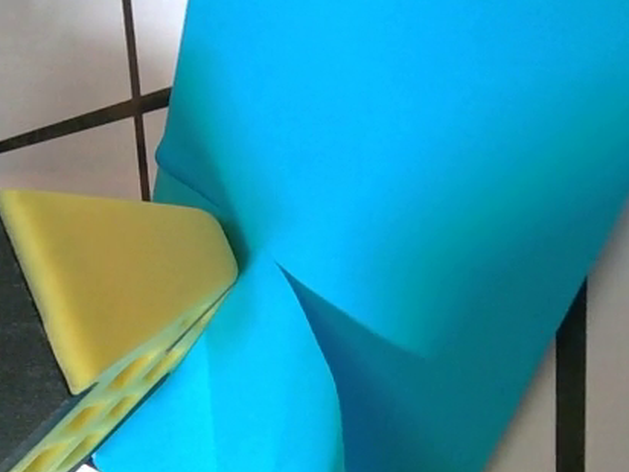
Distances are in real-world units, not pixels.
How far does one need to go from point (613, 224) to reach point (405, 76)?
3.7cm

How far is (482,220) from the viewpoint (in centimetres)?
8.4

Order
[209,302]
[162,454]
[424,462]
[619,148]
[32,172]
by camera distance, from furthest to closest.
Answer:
[32,172] → [162,454] → [209,302] → [424,462] → [619,148]

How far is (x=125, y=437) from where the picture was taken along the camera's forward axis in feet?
0.503

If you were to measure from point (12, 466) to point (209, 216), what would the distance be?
5.5cm

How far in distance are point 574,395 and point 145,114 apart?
0.109m

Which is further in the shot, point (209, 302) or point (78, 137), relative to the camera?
point (78, 137)

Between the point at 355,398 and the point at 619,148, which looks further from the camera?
the point at 355,398

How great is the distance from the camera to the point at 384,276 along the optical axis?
0.096 meters

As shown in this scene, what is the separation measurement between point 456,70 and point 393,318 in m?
0.038

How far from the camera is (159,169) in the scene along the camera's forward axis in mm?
138

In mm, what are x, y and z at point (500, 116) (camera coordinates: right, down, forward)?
(25, -16, 81)

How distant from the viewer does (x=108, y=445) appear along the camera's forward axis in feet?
0.517

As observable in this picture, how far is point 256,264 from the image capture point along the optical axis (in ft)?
0.384

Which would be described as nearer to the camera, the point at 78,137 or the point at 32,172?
the point at 78,137

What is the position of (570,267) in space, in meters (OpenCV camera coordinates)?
(0.032, 0.004, 0.076)

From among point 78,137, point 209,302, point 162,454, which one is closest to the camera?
point 209,302

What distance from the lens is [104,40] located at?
0.494 ft

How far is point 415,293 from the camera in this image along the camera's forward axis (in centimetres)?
9.2

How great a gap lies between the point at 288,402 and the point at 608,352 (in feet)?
0.194

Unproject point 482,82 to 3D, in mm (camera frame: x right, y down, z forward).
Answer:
(23, -20, 82)

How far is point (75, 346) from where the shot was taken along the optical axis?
3.62 inches
